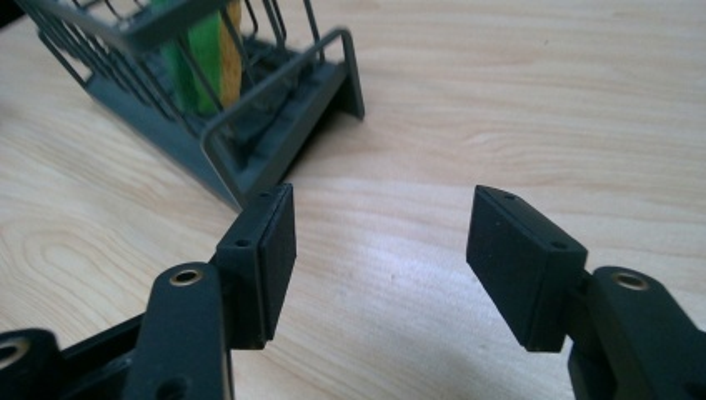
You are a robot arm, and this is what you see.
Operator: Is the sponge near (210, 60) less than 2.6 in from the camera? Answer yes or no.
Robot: no
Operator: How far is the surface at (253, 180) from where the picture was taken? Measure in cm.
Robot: About 17.8 cm from the camera.
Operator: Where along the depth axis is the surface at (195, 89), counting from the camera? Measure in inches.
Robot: The surface at (195, 89) sits about 6.5 in away.
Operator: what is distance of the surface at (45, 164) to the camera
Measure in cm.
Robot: Around 26.3 cm.
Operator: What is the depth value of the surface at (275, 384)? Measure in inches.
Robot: About 5.5 in from the camera.
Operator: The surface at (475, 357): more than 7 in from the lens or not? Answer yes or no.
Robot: no
